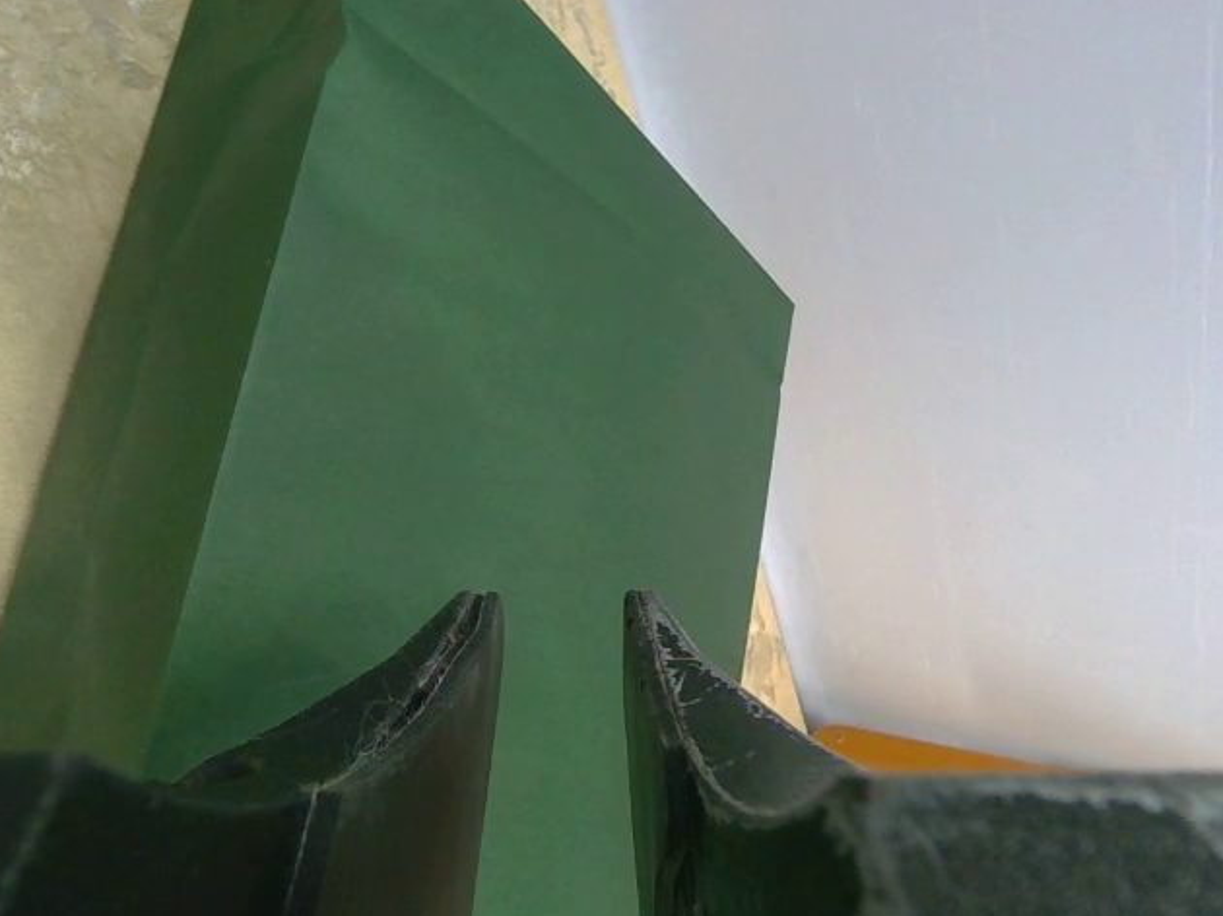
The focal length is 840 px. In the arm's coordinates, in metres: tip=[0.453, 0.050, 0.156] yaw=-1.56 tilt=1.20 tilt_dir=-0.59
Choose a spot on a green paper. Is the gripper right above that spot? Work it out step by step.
Green paper: at (507, 406)
Going straight down, the gripper lands at: (352, 583)
Gap right in the picture ≈ 0.045 m
Gap up in the picture ≈ 0.043 m
Picture right, in the arm's axes = (cos(yaw), sin(yaw)) = (cos(-1.56), sin(-1.56)) = (0.011, -1.000)
Picture up, in the arm's axes = (-sin(yaw), cos(yaw)) = (1.000, 0.011)
Move = gap right * picture right + gap up * picture up = 0.045 * (0.011, -1.000) + 0.043 * (1.000, 0.011) = (0.043, -0.045) m
Target = tip + move = (0.453, 0.050) + (0.043, -0.045) = (0.496, 0.005) m
Length of the move = sqrt(0.043^2 + (-0.045)^2) = 0.062 m
Lined up (within 0.02 m)? 0.062 >= 0.02, so no
